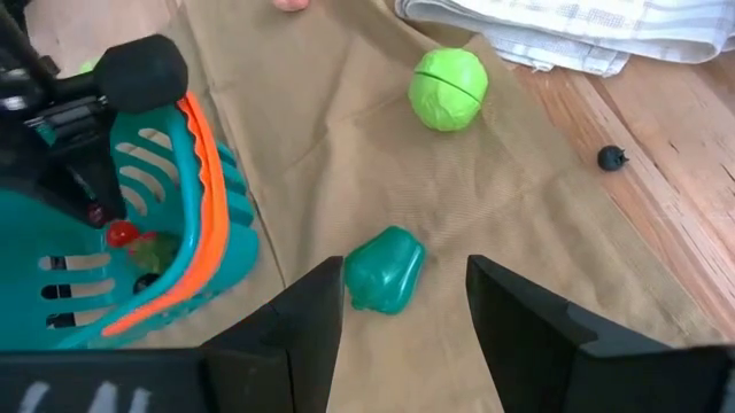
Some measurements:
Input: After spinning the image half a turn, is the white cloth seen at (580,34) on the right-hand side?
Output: no
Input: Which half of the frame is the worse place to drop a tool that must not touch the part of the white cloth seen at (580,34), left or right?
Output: right
